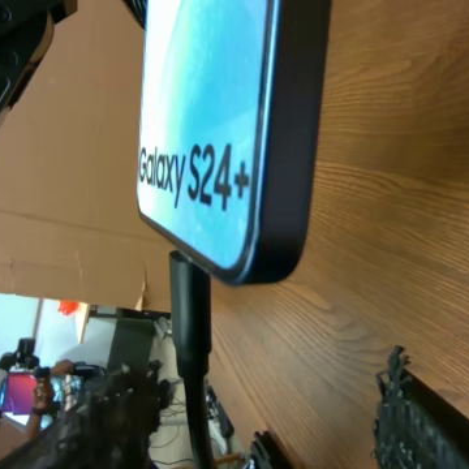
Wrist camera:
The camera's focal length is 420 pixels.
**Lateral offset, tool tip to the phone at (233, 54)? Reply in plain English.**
For the phone at (233, 54): 0.5 cm to the left.

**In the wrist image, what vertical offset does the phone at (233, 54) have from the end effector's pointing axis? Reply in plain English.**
I'd say 6.9 cm up.

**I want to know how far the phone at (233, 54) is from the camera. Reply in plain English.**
Depth: 5.6 cm.

